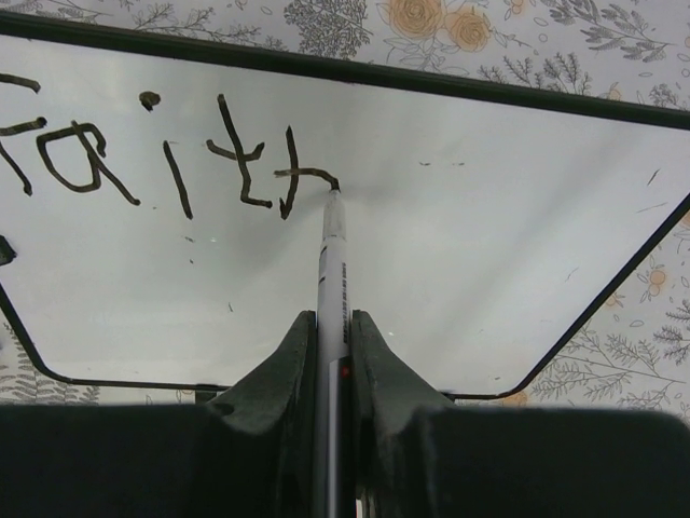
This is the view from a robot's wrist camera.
is the spot at pixel (334,450) further away than 43 mm from cam
Format: JSON
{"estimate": true}

Is the spot at pixel (209,45) in front of the spot at pixel (263,373), as seen from the camera? Format: JSON
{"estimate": false}

For the spot at pixel (39,381) and the spot at pixel (251,391), how much farther from the camera is the first, in mm? Format: JSON
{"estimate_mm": 219}

Depth reading at the spot at pixel (171,215), in mm? Format: JSON
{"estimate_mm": 184}

Find the depth of the spot at pixel (673,350). In mm, please. Format: JSON
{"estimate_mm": 365}

Compute the norm of the vector from the spot at pixel (251,391) to the spot at pixel (263,373). In mm, please. Format: JSON
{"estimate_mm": 10}

